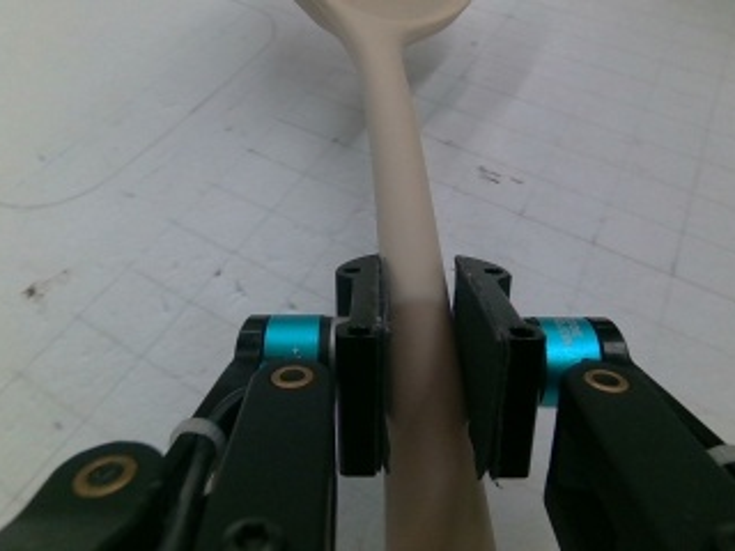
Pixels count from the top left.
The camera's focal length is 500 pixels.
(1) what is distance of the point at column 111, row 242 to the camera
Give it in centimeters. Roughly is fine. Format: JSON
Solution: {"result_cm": 16}
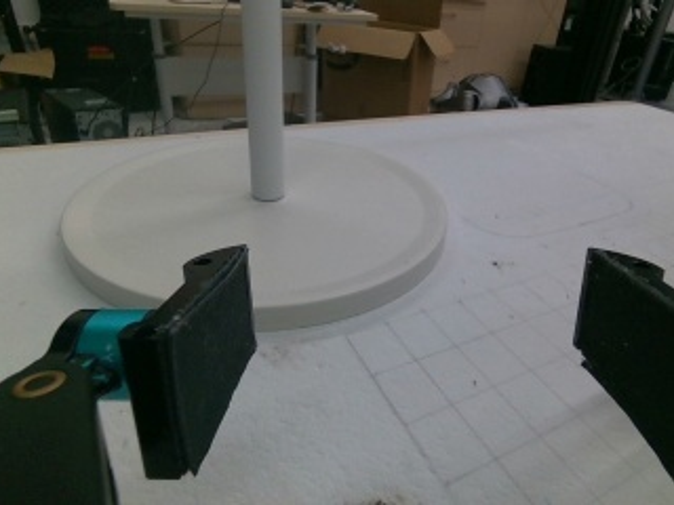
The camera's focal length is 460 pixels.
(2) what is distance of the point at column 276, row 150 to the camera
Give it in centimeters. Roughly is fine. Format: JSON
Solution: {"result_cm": 26}
